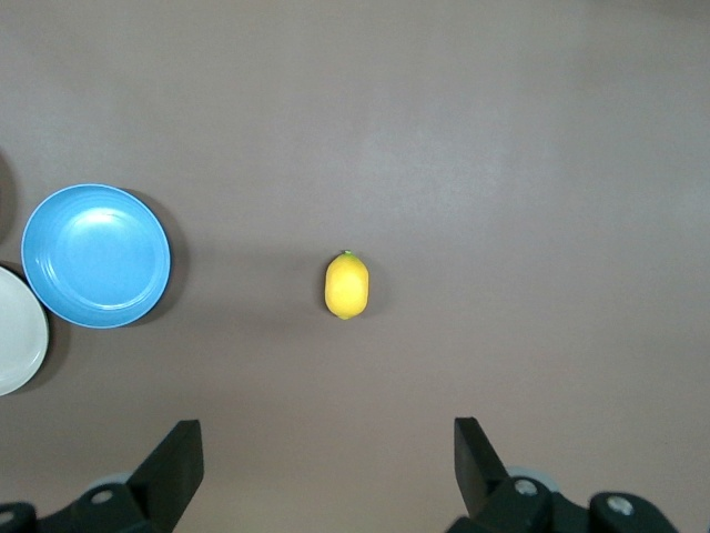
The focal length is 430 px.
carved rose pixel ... can't see any carved rose
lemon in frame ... yes
